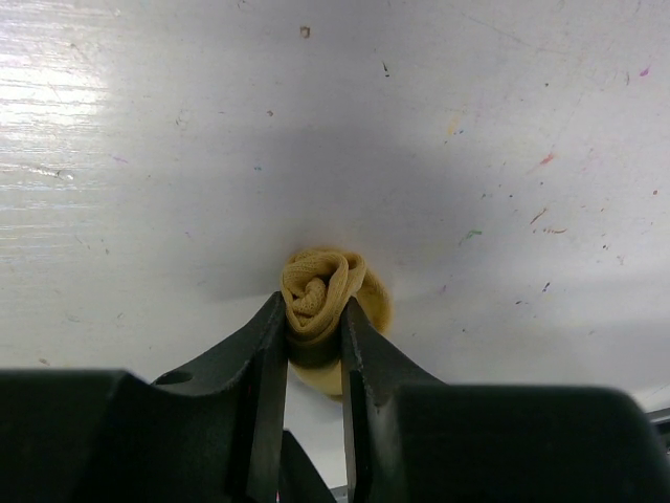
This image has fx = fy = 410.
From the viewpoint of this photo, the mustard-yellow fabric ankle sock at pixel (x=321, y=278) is 0.147 m away.
